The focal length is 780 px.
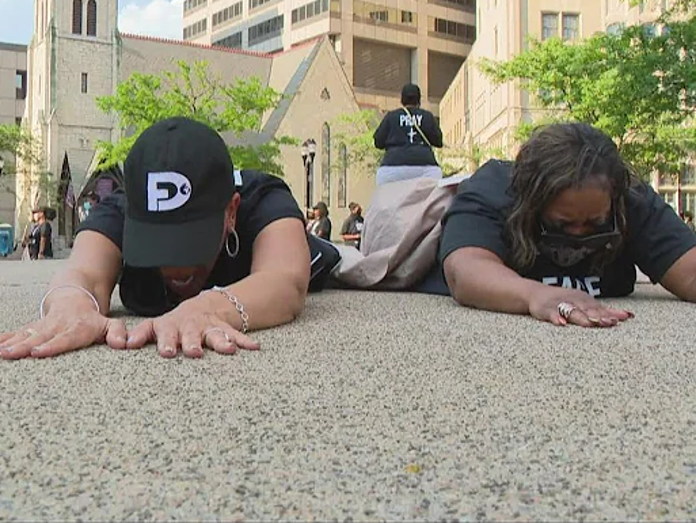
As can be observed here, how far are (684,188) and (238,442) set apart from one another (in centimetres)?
4479

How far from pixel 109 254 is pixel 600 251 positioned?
1.92m

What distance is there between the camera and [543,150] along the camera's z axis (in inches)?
120

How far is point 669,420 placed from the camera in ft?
4.94

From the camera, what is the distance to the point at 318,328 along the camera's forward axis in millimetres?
2807

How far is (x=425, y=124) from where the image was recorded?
753 centimetres

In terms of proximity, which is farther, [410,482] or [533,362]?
[533,362]

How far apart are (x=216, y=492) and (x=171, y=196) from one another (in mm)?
1289

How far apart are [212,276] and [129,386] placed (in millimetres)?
1145

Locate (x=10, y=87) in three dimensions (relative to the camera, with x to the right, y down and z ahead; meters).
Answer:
(-29.58, -15.21, 68.45)

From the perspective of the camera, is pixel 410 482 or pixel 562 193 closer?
pixel 410 482

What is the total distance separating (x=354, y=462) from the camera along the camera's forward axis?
128cm

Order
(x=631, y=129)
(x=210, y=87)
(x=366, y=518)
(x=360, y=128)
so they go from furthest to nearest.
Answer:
(x=360, y=128) → (x=210, y=87) → (x=631, y=129) → (x=366, y=518)

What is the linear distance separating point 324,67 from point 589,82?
81.0 feet

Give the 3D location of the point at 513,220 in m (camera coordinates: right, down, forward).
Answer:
(0.67, -0.17, 3.15)

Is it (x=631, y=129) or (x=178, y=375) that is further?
(x=631, y=129)

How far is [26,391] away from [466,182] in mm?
2392

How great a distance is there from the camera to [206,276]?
2.73 meters

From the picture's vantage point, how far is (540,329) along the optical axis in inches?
105

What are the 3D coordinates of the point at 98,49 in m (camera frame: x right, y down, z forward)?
(-14.96, -12.69, 46.79)

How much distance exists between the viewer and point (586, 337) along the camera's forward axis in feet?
8.15

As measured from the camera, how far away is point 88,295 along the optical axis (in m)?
2.50

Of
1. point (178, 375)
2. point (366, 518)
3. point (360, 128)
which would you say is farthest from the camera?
point (360, 128)
